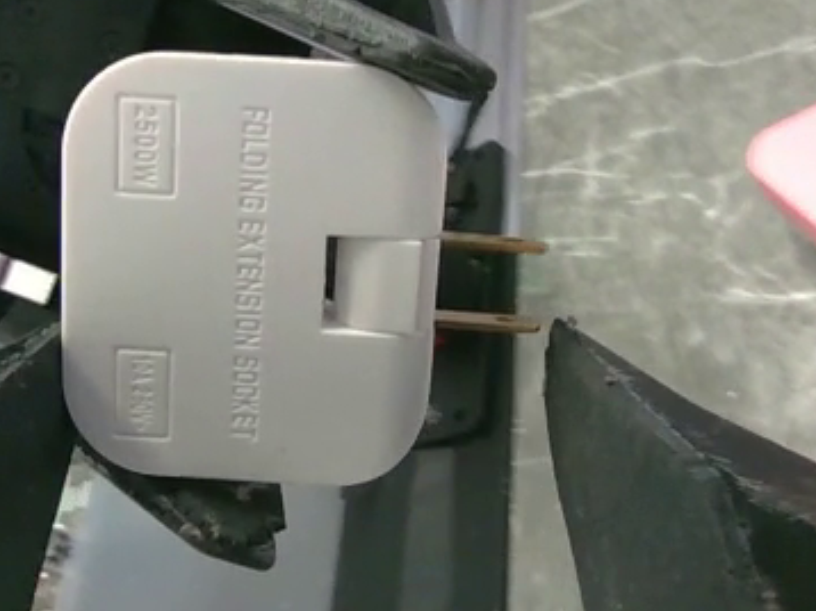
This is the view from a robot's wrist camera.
Input: Depth reading at the white plug @ (217, 169)?
A: 8.4 cm B: 12.8 cm
Output: B
Input: What's the white plug @ (217, 169)'s width?
A: 3.5 cm B: 5.5 cm
Output: B
